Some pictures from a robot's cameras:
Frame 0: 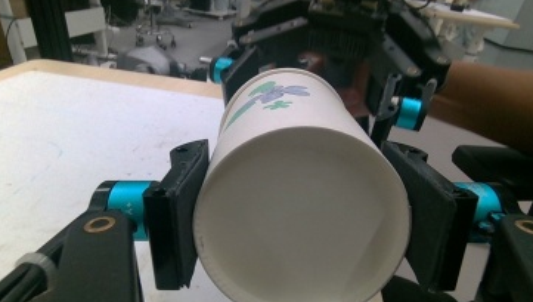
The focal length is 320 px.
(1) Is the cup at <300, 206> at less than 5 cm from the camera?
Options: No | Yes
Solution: No
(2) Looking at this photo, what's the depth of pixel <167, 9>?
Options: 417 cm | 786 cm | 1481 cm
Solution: 417 cm
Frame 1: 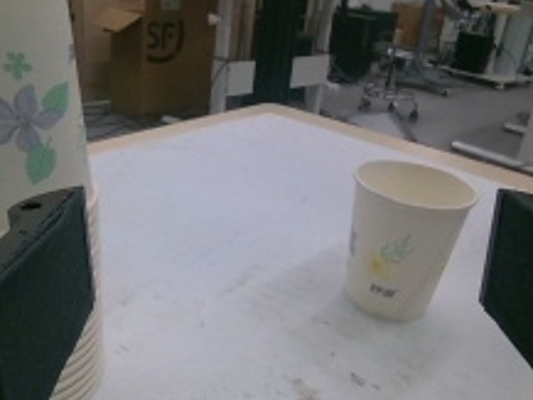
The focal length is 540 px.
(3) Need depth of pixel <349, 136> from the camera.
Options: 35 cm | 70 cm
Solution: 70 cm
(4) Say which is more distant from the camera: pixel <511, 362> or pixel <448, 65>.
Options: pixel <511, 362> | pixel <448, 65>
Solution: pixel <448, 65>
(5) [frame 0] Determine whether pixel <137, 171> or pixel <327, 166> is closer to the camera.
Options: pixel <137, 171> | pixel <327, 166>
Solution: pixel <327, 166>
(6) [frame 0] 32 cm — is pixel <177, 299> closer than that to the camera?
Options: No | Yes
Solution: Yes
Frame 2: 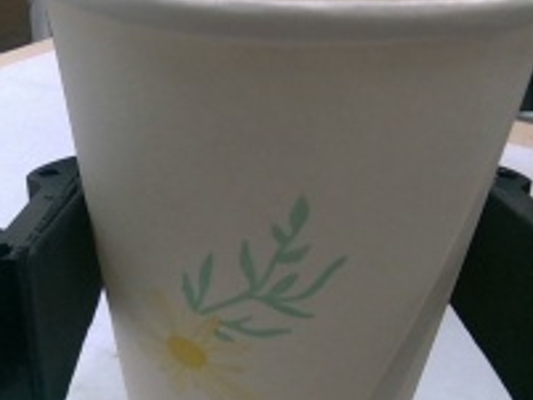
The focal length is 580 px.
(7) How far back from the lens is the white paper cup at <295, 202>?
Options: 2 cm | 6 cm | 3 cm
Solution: 6 cm
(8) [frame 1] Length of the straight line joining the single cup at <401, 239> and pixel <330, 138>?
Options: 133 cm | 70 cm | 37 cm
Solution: 37 cm
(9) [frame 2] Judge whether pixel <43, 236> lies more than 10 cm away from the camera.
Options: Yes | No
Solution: No
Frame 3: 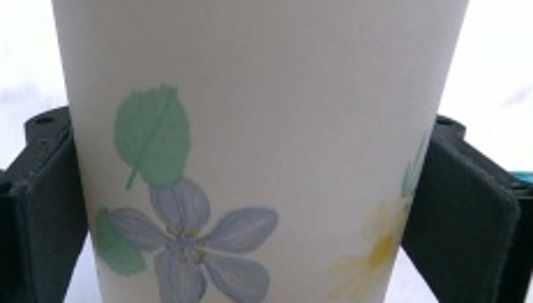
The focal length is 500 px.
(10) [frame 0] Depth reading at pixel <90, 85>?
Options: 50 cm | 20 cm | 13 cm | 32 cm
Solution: 50 cm
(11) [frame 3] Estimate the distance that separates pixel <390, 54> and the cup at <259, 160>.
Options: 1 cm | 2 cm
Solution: 2 cm
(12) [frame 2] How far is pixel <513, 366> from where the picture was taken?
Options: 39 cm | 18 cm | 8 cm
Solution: 8 cm
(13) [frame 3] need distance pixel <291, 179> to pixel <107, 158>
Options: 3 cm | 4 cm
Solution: 3 cm
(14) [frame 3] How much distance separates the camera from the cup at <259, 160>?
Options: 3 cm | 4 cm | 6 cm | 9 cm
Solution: 6 cm
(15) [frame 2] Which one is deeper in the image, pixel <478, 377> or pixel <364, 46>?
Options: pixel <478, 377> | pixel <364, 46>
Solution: pixel <478, 377>
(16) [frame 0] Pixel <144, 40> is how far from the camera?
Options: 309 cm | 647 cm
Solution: 309 cm
